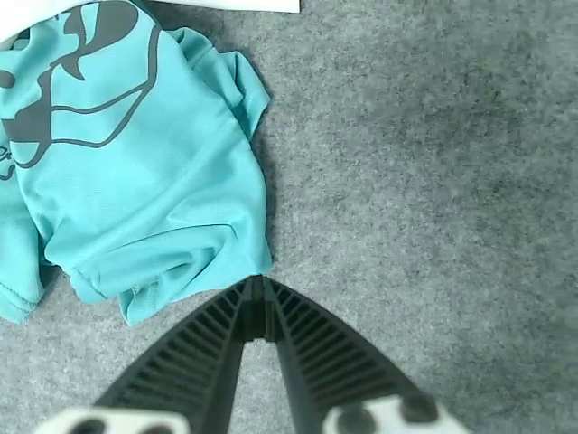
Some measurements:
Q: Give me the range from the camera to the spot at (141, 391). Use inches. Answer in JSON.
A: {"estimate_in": 3.4}
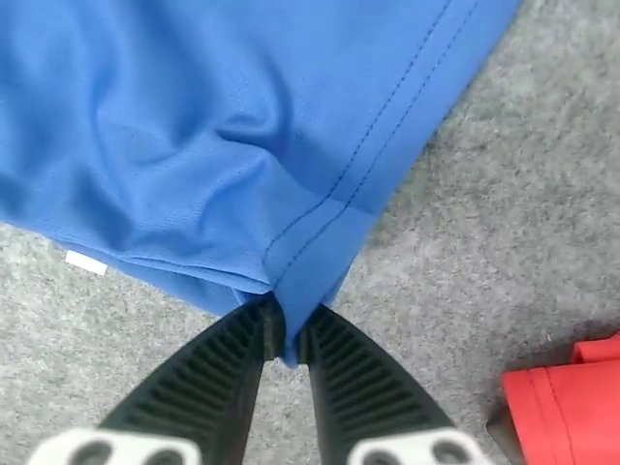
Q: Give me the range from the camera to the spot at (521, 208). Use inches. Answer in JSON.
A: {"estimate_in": 6.5}
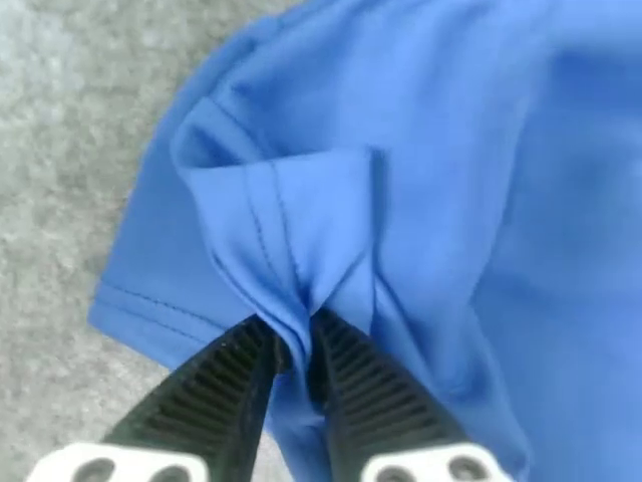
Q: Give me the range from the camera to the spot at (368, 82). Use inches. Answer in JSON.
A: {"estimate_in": 4.5}
